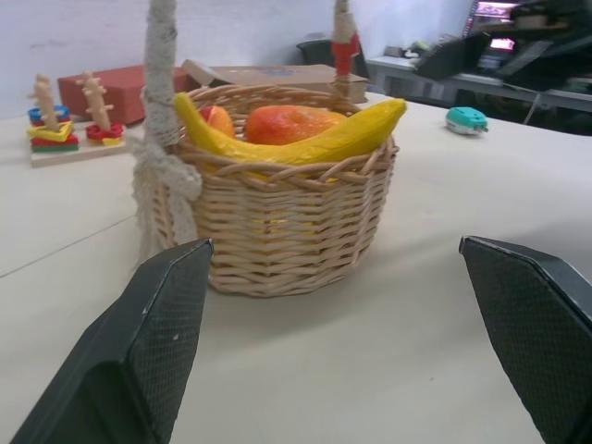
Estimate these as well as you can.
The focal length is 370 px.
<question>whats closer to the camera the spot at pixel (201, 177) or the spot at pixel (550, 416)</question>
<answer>spot at pixel (550, 416)</answer>
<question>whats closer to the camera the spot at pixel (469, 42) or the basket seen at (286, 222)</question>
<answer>basket seen at (286, 222)</answer>
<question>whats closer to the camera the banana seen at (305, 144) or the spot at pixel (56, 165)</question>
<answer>banana seen at (305, 144)</answer>
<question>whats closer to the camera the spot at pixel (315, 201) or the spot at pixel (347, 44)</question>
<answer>spot at pixel (315, 201)</answer>
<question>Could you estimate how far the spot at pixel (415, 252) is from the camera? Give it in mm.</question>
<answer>309</answer>
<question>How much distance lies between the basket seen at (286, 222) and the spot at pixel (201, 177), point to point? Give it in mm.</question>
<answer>55</answer>
